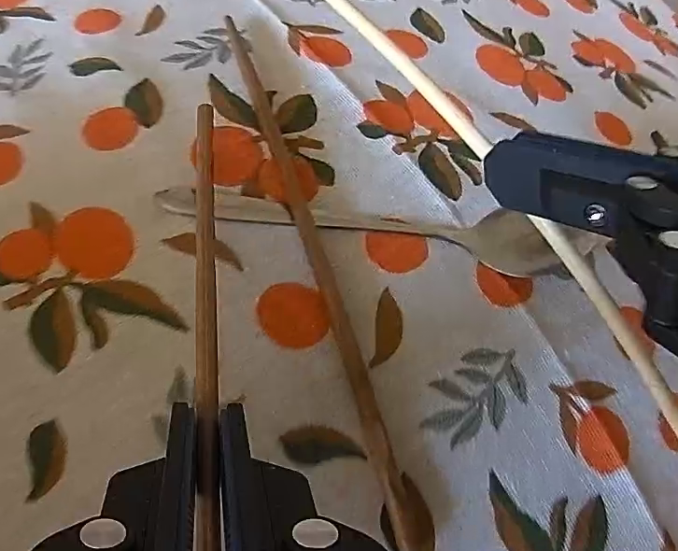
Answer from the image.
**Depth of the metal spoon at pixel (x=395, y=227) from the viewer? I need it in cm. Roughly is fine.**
Depth: 18 cm.

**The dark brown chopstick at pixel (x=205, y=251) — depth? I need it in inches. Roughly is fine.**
The depth is 6 in.

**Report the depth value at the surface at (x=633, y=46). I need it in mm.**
Somewhere near 286 mm.

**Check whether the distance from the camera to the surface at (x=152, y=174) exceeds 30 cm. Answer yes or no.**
No.

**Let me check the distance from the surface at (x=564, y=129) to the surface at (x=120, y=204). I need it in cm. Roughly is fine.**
Roughly 18 cm.

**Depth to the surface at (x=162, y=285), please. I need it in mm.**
About 159 mm from the camera.

